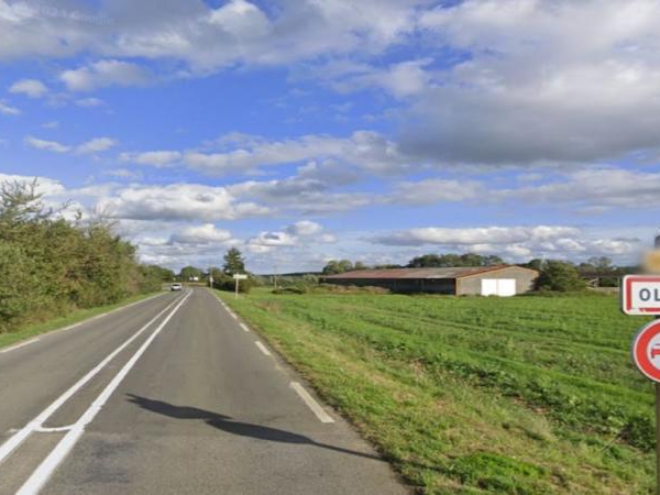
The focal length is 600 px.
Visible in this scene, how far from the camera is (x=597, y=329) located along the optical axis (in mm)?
26077

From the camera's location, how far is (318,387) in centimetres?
983

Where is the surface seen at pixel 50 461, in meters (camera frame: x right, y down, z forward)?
(-2.69, 2.05, 5.70)

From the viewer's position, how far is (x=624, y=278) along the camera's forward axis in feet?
13.7

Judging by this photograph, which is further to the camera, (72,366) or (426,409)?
(72,366)

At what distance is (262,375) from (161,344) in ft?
22.1

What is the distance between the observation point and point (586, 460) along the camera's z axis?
6552 mm

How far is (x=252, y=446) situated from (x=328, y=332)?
1773 centimetres

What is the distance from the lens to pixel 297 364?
12.7 m

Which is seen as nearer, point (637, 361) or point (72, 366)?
point (637, 361)

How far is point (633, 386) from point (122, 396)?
10.6 meters

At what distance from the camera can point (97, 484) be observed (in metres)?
5.10

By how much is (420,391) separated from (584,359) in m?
8.66

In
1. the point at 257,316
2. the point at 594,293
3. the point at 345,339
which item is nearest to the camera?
the point at 345,339

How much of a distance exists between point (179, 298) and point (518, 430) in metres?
54.2

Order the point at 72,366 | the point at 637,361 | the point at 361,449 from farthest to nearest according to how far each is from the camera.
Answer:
the point at 72,366 → the point at 361,449 → the point at 637,361

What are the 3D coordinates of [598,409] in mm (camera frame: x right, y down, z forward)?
(4709, 2844, 10588)

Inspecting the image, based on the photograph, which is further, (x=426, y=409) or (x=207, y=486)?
(x=426, y=409)

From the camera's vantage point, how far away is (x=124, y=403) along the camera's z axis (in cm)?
859

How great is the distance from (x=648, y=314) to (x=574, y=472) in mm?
2269

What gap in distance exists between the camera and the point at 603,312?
121 ft

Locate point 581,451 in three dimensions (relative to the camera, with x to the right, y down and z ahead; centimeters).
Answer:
(301, 244, 723)

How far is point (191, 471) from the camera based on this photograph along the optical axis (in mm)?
5458
